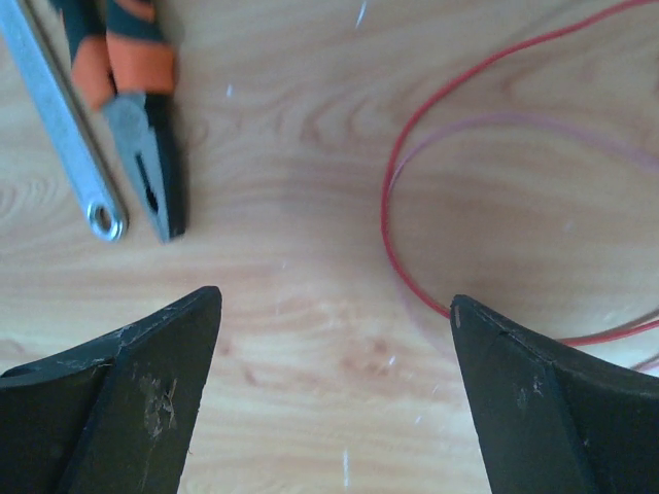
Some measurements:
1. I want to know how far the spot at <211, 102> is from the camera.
It's roughly 17.7 centimeters from the lens.
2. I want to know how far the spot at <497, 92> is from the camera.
It's roughly 12.9 centimeters from the lens.
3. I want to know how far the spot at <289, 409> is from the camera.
It's roughly 20.4 centimeters from the lens.
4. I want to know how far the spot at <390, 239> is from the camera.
It's roughly 15.8 centimeters from the lens.
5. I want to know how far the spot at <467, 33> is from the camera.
It's roughly 12.9 centimeters from the lens.
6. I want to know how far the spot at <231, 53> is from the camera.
It's roughly 16.6 centimeters from the lens.
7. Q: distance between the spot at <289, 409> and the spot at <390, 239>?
I get 10.7 centimeters.
